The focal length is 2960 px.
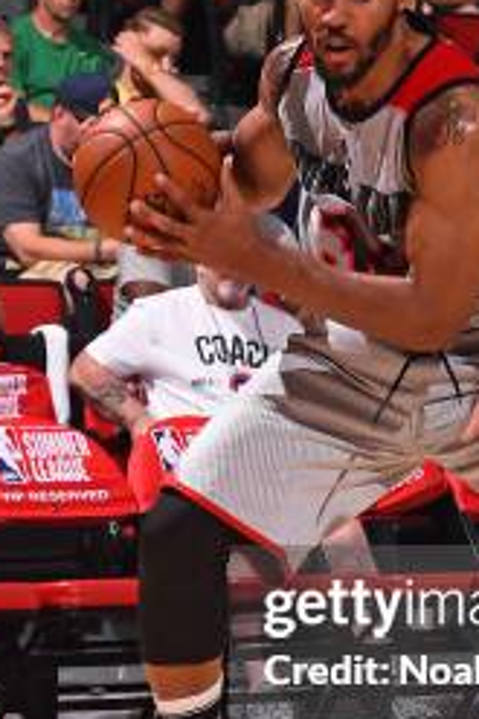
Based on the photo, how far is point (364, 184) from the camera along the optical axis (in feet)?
17.2

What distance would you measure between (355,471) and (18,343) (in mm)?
4302

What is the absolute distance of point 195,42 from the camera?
1279cm

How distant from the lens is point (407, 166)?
4990 mm

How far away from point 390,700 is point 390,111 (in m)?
3.58

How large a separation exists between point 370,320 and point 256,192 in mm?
735

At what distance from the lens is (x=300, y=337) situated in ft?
17.8

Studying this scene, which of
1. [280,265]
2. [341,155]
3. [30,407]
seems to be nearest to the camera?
[280,265]

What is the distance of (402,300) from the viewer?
480 cm

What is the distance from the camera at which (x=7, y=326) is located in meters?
10.0

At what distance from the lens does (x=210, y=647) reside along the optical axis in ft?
17.6

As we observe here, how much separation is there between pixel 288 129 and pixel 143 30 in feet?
17.6

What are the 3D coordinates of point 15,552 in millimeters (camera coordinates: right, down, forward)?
(-653, 565, 8689)

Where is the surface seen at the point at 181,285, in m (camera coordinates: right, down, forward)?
(-0.19, -0.24, 9.60)

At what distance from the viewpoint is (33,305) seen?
33.0ft

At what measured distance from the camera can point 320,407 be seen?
535 cm

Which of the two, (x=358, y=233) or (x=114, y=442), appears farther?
(x=114, y=442)

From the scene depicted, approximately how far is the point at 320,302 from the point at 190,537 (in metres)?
0.79

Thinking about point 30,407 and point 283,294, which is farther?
point 30,407

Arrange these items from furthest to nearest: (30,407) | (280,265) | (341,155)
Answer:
(30,407) > (341,155) > (280,265)

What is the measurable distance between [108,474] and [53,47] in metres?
3.42

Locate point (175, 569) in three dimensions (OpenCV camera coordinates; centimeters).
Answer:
(-11, 38, 530)
